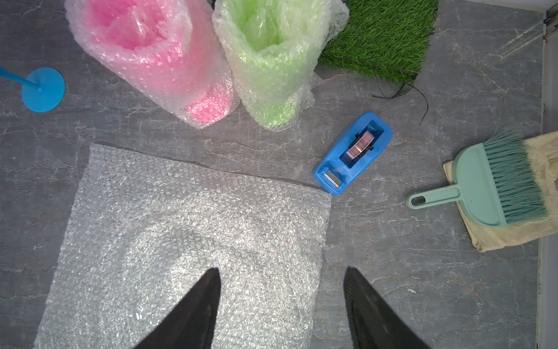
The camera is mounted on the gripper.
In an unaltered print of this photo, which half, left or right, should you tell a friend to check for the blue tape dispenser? right
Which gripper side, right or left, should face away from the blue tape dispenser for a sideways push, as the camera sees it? left
